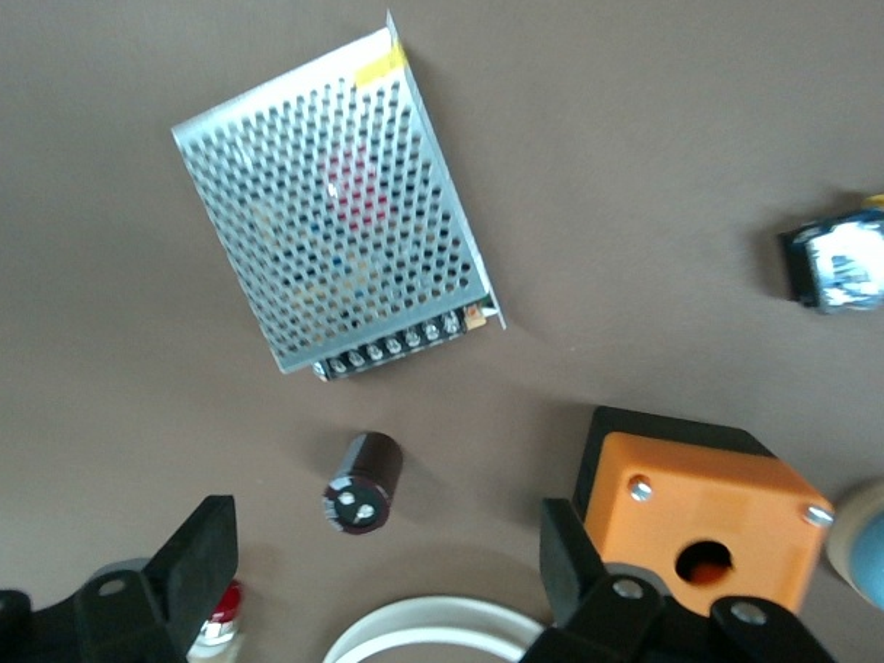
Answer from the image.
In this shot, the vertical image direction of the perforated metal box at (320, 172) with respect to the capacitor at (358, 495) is up.
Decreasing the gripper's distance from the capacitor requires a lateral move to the left.
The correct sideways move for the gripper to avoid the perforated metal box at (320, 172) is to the right.
